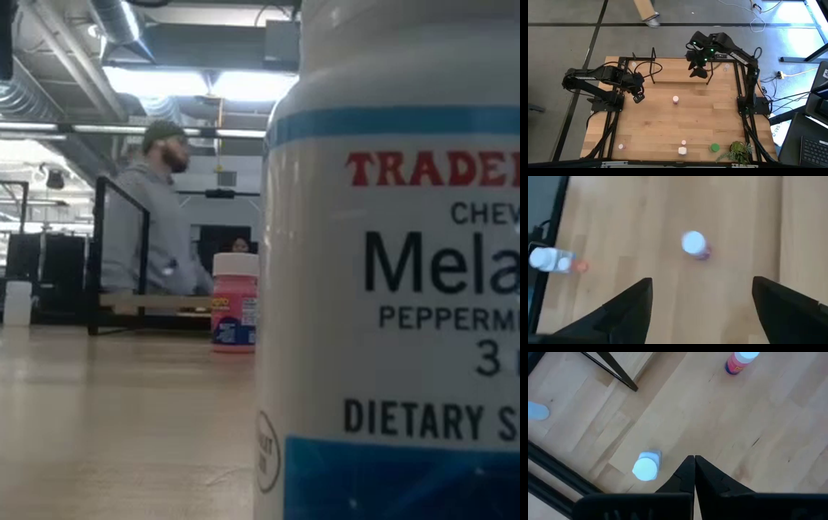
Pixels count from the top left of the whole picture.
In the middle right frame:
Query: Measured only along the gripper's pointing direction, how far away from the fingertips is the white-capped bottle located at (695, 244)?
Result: About 239 mm.
